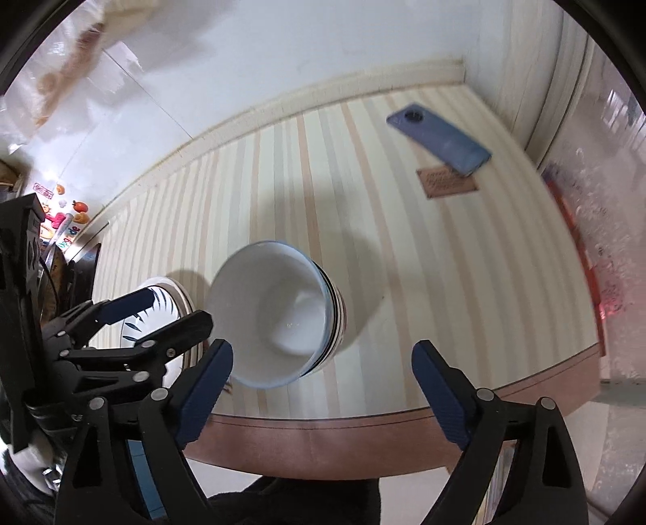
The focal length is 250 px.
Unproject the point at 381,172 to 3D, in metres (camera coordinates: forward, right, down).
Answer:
(0.285, 0.076, -0.125)

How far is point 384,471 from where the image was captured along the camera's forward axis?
0.186 metres

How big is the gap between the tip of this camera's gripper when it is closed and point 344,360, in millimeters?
121

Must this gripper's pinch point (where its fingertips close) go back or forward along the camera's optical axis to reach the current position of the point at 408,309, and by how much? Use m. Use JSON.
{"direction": "forward", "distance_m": 0.102}

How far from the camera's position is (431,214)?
250 mm

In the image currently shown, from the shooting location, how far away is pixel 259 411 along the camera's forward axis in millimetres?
247

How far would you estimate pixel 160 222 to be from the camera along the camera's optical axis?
0.413m

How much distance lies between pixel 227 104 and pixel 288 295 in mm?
353

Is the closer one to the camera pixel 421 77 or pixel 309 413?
pixel 309 413

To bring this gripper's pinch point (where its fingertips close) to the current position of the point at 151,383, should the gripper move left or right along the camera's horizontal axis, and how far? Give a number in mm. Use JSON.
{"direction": "left", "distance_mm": 86}

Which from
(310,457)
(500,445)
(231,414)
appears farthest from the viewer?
(231,414)

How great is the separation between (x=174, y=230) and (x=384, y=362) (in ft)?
1.308

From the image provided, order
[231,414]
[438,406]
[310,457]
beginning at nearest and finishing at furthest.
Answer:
[438,406]
[310,457]
[231,414]

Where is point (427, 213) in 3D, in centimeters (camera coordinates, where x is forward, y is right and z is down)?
(25.2, 11.8, -6.5)

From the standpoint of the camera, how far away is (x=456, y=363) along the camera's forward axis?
201 mm

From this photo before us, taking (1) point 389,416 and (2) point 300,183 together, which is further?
(2) point 300,183

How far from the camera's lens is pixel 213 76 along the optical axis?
0.911ft

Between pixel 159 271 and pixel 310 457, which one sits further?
pixel 159 271

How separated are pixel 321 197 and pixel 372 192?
6.4 cm

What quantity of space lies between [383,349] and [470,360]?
3.53 inches

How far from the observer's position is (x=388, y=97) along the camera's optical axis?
323mm

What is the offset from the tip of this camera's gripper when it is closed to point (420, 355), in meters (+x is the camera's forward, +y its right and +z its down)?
(-0.038, 0.040, -0.003)

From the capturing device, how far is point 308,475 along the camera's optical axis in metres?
0.207

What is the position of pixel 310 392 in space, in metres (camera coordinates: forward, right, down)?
(0.237, -0.011, 0.124)

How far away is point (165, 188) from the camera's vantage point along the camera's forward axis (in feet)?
1.459

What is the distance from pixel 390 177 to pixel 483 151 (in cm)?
13.7

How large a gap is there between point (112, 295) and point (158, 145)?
0.346 meters
